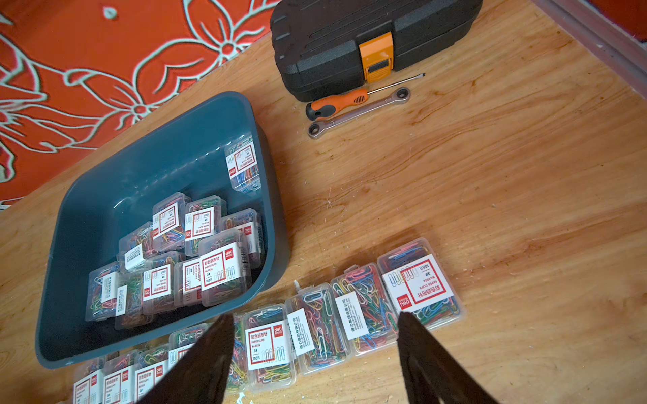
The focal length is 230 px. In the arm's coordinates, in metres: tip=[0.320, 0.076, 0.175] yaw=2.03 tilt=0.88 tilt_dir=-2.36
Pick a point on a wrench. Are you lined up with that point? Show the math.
Wrench: pixel (361, 113)
Spot straight below the gripper: (369, 304)
Error right in the image ≈ 0.003 m
Error up in the image ≈ 0.215 m
Image right, in the arm's axes = (cos(yaw), sin(yaw)) = (cos(2.03), sin(2.03)) = (-0.443, 0.896)
Image up, in the arm's axes = (-sin(yaw), cos(yaw)) = (-0.896, -0.443)
Move = error right * image right + error up * image up = 0.003 * (-0.443, 0.896) + 0.215 * (-0.896, -0.443) = (-0.194, -0.093) m
Goal = tip + move = (0.320, 0.076) + (-0.194, -0.093) = (0.126, -0.017) m
Length of the move = sqrt((-0.194)^2 + (-0.093)^2) = 0.215 m
Lined up (within 0.02 m)? 0.215 >= 0.02, so no
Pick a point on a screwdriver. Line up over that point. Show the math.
Screwdriver: pixel (337, 101)
Spot straight below the gripper: (369, 304)
Error right in the image ≈ -0.025 m
Error up in the image ≈ 0.228 m
Image right, in the arm's axes = (cos(yaw), sin(yaw)) = (cos(2.03), sin(2.03)) = (-0.443, 0.896)
Image up, in the arm's axes = (-sin(yaw), cos(yaw)) = (-0.896, -0.443)
Move = error right * image right + error up * image up = -0.025 * (-0.443, 0.896) + 0.228 * (-0.896, -0.443) = (-0.193, -0.123) m
Goal = tip + move = (0.320, 0.076) + (-0.193, -0.123) = (0.127, -0.047) m
Length of the move = sqrt((-0.193)^2 + (-0.123)^2) = 0.229 m
Lined up already (within 0.02 m)? 0.229 >= 0.02, so no
